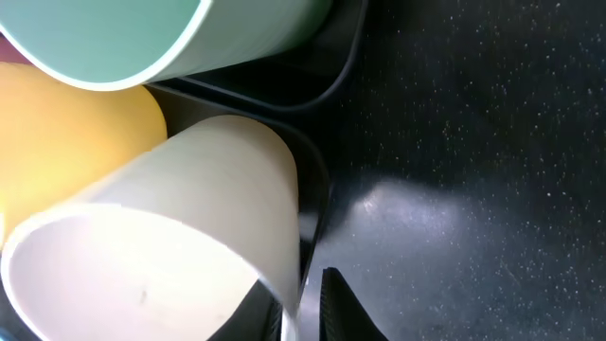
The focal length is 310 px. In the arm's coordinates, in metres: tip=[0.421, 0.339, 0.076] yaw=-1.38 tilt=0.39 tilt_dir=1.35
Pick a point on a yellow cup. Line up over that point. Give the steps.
Yellow cup: pixel (74, 131)
Where the gripper would land: (347, 207)
Offset right in the image ≈ -0.095 m
Offset up in the image ≈ 0.040 m
Image right, in the arm's axes = (cos(yaw), sin(yaw)) = (cos(-1.38), sin(-1.38)) = (0.190, -0.982)
Image up, in the arm's axes = (-sin(yaw), cos(yaw)) = (0.982, 0.190)
Move = offset right * image right + offset up * image up = -0.095 * (0.190, -0.982) + 0.040 * (0.982, 0.190) = (0.021, 0.101) m
Target = tip + move = (0.421, 0.339) + (0.021, 0.101) = (0.442, 0.440) m
Distance to move = sqrt(0.021^2 + 0.101^2) = 0.103 m
Lined up to begin with (within 0.02 m)? 0.103 >= 0.02, so no
